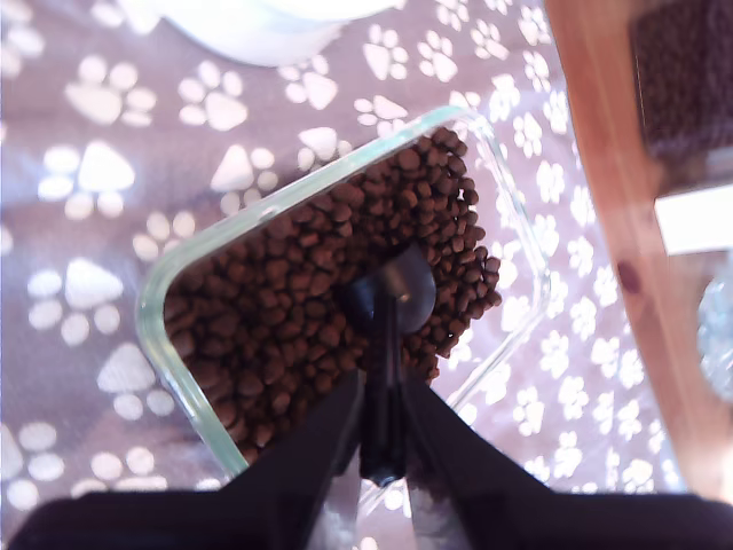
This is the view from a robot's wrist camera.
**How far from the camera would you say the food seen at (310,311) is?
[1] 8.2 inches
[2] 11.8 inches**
1

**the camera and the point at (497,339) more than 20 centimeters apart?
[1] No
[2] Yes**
2

